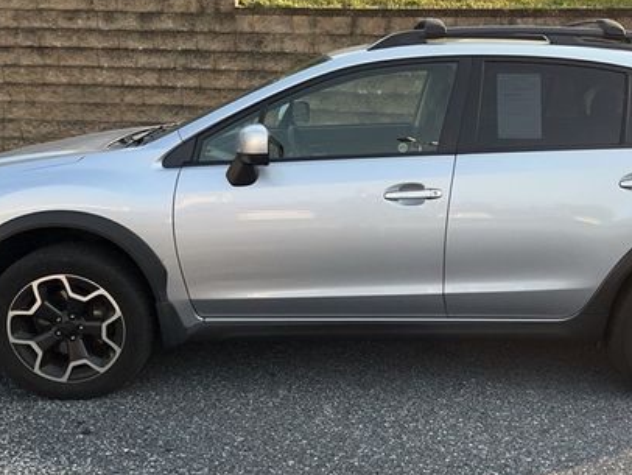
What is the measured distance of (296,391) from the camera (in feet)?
12.7

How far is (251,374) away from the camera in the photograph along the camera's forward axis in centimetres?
406

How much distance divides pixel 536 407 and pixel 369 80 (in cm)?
172

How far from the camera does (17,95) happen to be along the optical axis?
8.19 meters

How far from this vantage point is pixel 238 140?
3557mm

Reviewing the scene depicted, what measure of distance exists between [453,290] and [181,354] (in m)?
1.55

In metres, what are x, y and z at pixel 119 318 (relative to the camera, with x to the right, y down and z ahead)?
(-0.88, 0.36, 3.70)

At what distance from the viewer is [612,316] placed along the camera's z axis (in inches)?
143

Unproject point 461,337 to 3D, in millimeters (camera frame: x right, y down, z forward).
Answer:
(676, 463, 3702)

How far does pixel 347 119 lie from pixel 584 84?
1.15 meters

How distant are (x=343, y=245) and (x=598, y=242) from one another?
1.14 m

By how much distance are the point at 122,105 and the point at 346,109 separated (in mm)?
4586

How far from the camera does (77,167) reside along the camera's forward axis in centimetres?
375

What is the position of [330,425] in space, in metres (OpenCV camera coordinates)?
(0.07, 0.82, 3.52)

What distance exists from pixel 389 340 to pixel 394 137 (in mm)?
1068

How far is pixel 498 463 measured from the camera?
319 cm

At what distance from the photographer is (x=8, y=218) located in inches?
144

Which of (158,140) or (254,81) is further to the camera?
(254,81)

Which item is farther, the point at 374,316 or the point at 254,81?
the point at 254,81

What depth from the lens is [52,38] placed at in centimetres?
805
